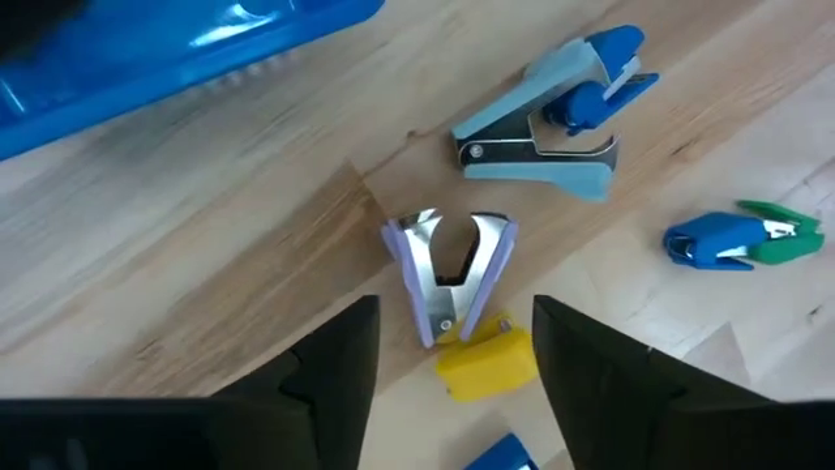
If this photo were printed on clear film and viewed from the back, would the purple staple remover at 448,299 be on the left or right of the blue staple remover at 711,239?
right
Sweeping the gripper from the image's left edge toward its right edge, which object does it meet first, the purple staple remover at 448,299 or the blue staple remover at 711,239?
the purple staple remover
